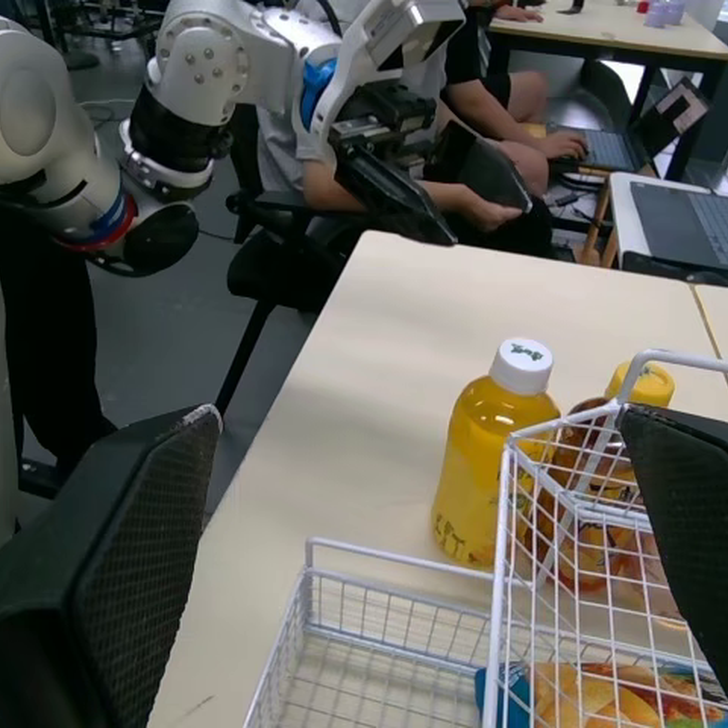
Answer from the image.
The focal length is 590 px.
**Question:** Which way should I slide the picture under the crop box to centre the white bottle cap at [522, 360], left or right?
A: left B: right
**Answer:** A

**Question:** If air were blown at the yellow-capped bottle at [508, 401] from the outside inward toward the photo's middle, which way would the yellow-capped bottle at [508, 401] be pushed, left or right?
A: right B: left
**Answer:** B

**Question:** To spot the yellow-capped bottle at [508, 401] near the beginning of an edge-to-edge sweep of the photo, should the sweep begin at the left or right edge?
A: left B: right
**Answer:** B

